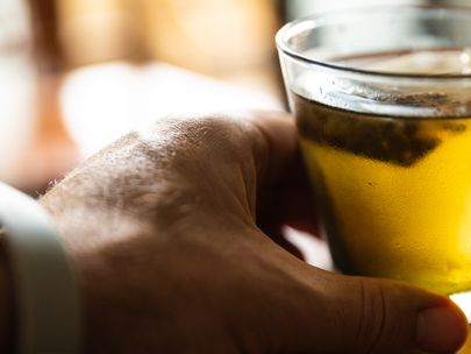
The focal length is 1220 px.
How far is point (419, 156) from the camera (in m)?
0.33
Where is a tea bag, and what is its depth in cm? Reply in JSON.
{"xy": [450, 66], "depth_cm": 37.1}
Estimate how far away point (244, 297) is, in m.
0.30
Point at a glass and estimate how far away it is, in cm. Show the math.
Position in the image: (426, 136)
Endpoints: (407, 8), (470, 320)
Span in the image = √((470 - 407)² + (320 - 8)²) = 318 px
Physical span ≈ 8.9 cm
Distance from the camera = focal length · physical span / span in the image = 1220 · 8.9 / 318 = 34.1 cm
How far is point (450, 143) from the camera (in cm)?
32.6
